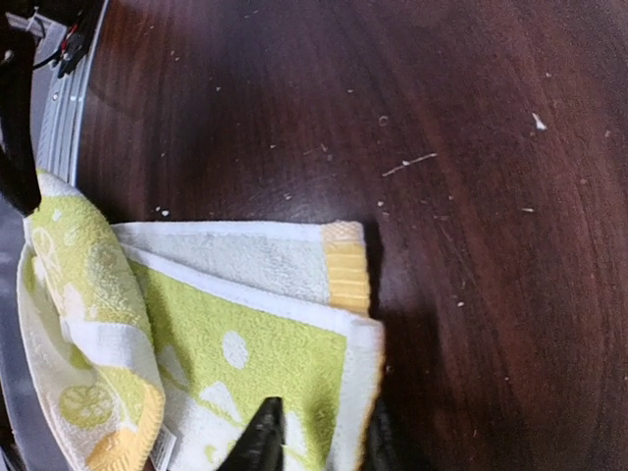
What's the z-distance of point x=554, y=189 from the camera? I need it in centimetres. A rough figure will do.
~8 cm
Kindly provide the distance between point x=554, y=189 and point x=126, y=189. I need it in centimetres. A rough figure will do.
~21 cm
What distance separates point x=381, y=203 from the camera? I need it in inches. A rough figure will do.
~4 in
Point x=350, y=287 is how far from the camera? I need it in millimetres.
~102 mm
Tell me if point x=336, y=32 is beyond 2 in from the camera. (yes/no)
yes
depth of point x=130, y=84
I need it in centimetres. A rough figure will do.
~19 cm
